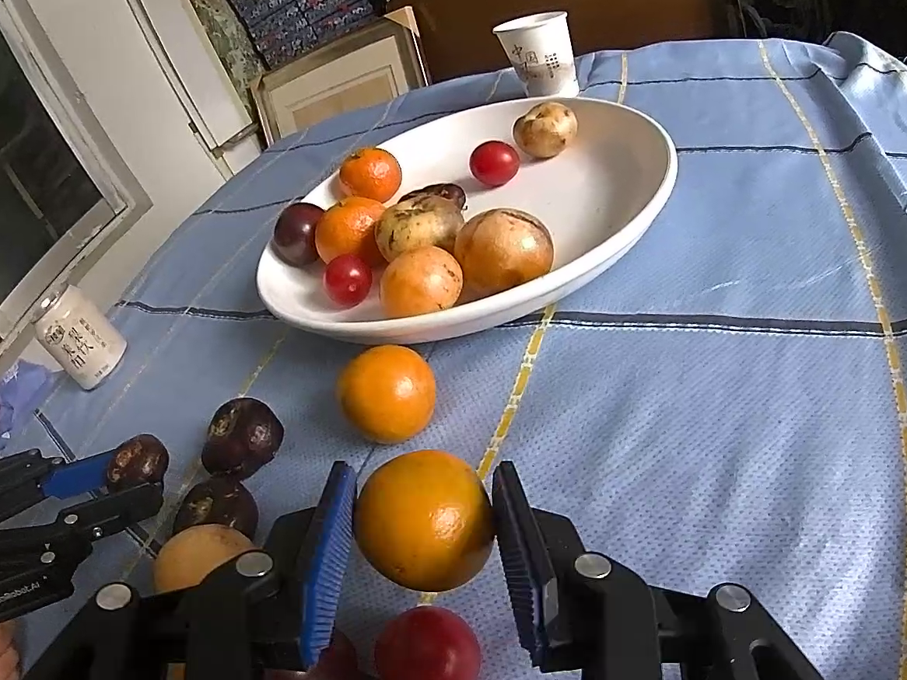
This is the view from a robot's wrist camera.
If this photo were printed on thin paper and viewed through the back against a light, would the small orange fruit at (x=385, y=390) appear to the right or left of the paper cup? right
A person stands in front of the camera, facing it. Which of their hands, left or right, is farther from the white bowl at (x=597, y=194)? right
To stop the paper cup from being pushed sideways into the dark fruit at (x=243, y=436), which side of the paper cup should a stopper go on, left or right, as the camera sees it? left
If this photo were rotated 180 degrees, which side of the dark fruit at (x=243, y=436) would the small orange fruit at (x=385, y=390) be on: right or left? left
If you pan a magnifier upward starting at the photo's bottom edge, which of the red fruit at (x=428, y=657) or the paper cup does it pass over first? the red fruit
